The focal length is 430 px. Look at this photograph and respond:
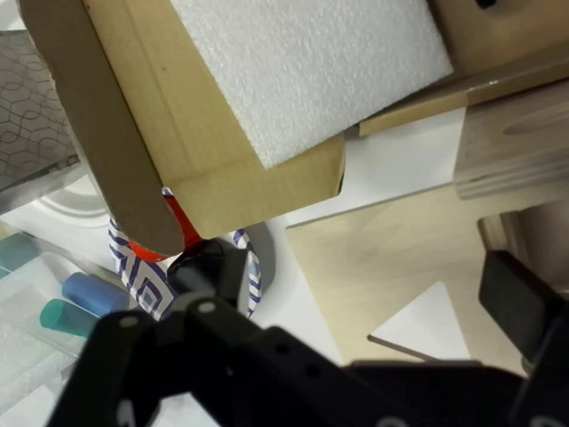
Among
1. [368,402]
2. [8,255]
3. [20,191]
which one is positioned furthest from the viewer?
[8,255]

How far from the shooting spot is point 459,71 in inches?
10.23

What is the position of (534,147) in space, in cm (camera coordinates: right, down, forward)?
(8.0, -2.1, 14.0)

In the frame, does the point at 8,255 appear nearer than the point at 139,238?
No

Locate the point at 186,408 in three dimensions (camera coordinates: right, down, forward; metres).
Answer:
(-0.119, 0.237, 0.527)

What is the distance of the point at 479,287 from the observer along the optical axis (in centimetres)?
16.1

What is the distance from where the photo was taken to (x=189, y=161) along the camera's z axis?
26.3 centimetres

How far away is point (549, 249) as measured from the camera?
0.16 m

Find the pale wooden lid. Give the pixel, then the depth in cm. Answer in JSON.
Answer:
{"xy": [349, 248], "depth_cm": 18.7}

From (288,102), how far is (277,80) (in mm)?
13

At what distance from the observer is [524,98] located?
211 millimetres

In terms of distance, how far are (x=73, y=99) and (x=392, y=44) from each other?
168 mm

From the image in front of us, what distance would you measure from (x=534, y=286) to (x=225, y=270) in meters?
0.09

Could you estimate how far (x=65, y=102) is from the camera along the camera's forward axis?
0.22 metres

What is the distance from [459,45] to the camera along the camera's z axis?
0.834ft

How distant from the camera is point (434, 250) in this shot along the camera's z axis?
0.560ft

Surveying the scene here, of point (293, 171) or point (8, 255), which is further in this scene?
point (8, 255)

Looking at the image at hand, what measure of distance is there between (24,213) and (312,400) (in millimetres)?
493
